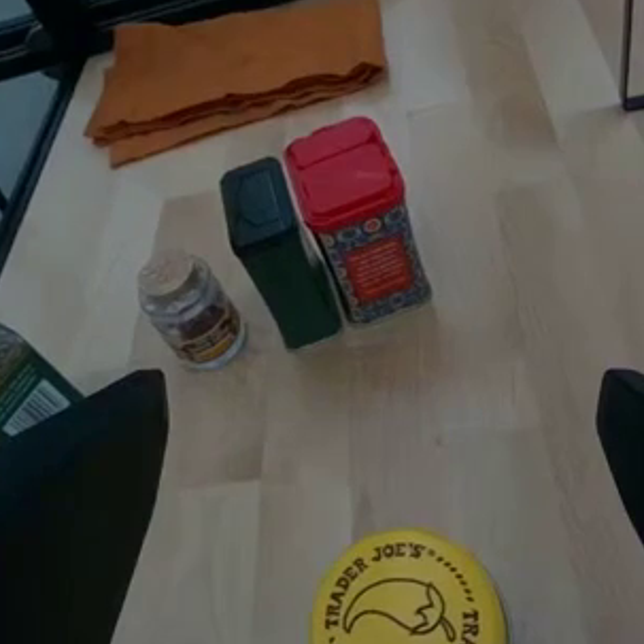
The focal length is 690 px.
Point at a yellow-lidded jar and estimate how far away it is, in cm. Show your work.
Location: (409, 596)
Edges: (317, 595), (498, 595)
Apparent size = 498 - 317 = 181 px
Physical size ≈ 4.5 cm
Distance = focal length * physical size / apparent size = 690 * 4.5 / 181 = 17.2 cm
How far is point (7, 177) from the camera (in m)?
0.63
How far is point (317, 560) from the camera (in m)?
0.29
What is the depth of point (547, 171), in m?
0.40
